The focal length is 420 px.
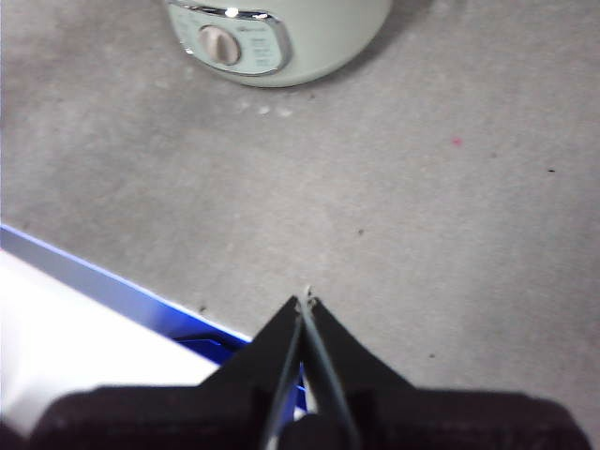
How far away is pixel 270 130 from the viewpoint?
447 millimetres

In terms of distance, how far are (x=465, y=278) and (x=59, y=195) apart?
41.2 cm

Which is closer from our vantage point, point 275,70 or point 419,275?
point 419,275

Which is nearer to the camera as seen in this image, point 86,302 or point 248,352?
point 248,352

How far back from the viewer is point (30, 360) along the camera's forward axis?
0.382 meters

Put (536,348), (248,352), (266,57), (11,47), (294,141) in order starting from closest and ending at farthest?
(248,352) < (536,348) < (266,57) < (294,141) < (11,47)

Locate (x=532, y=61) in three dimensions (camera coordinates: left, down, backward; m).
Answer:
(-0.231, -0.167, -0.438)

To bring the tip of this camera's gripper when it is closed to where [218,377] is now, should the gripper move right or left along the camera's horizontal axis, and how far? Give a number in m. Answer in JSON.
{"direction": "left", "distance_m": 0.017}

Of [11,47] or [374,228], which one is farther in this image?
[11,47]

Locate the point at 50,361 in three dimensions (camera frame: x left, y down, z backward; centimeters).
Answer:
(23.0, 12.3, -38.0)

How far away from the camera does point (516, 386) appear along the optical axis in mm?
334

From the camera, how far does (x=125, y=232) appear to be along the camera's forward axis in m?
0.423

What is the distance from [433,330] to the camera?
1.168 feet

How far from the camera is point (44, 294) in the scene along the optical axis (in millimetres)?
407

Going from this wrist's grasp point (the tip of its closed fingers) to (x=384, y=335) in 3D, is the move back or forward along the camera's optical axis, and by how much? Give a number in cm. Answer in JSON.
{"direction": "forward", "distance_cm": 22.6}

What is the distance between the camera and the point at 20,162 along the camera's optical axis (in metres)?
0.467

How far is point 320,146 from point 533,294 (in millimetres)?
238

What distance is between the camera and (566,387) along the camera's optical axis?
0.329 meters

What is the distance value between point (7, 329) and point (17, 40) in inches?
14.66

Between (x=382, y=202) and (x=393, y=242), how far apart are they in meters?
0.041

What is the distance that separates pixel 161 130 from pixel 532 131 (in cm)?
38.0

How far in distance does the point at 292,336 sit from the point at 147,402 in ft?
0.166

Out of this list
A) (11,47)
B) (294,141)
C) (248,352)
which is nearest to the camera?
(248,352)

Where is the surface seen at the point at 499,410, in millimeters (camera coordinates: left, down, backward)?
(-25, 25, -56)

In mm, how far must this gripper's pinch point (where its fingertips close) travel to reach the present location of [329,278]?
251

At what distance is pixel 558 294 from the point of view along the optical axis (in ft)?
1.162

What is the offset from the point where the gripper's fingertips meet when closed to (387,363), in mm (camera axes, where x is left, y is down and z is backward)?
(-67, 90, -218)
